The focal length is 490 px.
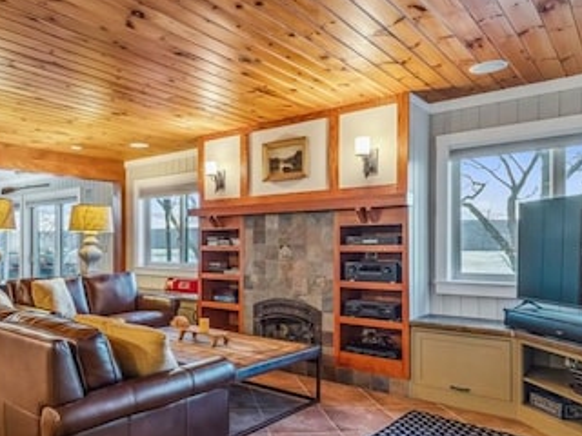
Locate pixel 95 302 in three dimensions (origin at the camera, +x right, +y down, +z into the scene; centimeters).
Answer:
(-212, 91, 497)

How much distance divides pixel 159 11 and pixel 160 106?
1704 mm

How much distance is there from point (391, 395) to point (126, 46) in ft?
10.7

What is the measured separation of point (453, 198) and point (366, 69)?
1525mm

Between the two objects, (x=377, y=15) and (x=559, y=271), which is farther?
(x=559, y=271)

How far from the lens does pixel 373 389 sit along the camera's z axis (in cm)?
416

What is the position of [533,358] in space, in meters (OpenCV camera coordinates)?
(1.70, 1.03, 3.79)

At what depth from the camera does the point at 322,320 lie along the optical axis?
14.5 feet

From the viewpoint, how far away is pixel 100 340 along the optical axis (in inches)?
74.4

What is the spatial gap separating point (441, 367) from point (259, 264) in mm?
1848

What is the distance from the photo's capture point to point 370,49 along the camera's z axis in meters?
3.22

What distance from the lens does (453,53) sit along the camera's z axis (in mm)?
3383

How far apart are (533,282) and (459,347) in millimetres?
682

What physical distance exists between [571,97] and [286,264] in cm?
249

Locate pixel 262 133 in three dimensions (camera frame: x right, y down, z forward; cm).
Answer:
(-31, -81, 492)

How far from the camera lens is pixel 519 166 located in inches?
169

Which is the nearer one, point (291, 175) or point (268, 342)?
point (268, 342)

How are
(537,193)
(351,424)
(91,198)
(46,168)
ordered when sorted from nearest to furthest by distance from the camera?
1. (351,424)
2. (537,193)
3. (46,168)
4. (91,198)

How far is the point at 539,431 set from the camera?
343 cm

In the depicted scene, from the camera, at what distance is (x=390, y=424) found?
11.1 feet

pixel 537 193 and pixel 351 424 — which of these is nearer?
pixel 351 424

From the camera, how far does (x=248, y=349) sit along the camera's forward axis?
137 inches

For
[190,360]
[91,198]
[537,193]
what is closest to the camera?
[190,360]
